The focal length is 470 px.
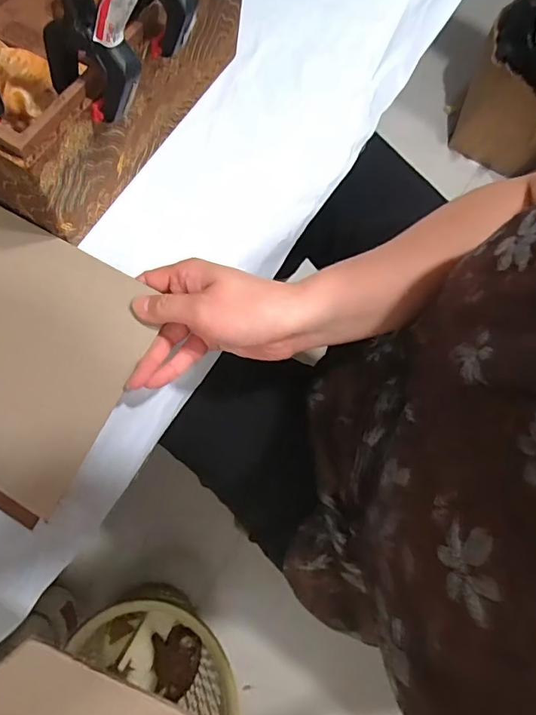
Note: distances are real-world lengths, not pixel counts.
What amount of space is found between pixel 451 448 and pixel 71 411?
0.24 m

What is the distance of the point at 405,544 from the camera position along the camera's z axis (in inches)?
10.31

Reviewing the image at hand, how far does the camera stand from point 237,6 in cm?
37.9

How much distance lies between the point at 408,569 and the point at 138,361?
0.20m

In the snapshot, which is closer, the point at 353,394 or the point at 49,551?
the point at 49,551

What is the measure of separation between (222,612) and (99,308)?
872mm

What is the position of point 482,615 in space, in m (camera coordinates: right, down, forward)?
(0.080, 0.096, 0.222)

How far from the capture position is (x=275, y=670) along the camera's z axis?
40.37 inches

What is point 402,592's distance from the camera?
260mm

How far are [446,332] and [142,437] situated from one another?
0.25 metres

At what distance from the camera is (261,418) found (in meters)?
0.48

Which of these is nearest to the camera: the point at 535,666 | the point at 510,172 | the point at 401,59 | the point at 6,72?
the point at 535,666

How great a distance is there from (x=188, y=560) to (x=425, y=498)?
0.92 metres

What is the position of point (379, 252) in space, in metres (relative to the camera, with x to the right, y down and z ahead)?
(0.081, -0.083, 0.361)

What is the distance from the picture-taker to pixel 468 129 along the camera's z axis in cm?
121.9

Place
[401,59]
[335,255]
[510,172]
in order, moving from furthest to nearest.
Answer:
1. [510,172]
2. [335,255]
3. [401,59]

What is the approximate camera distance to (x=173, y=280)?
1.100 feet

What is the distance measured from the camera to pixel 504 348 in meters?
0.25

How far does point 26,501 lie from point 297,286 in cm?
23.3

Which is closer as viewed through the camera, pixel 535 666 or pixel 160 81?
pixel 535 666

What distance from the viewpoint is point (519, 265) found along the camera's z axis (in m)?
0.26

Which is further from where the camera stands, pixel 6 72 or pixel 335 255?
pixel 335 255

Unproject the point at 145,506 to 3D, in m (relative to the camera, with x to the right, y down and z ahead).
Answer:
(-0.280, 0.313, 1.088)
